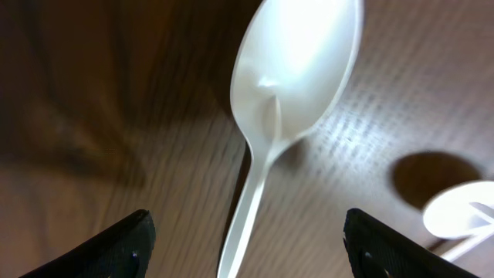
The separation between the fingertips and the white utensil near (294, 65) measures 0.064 meters.
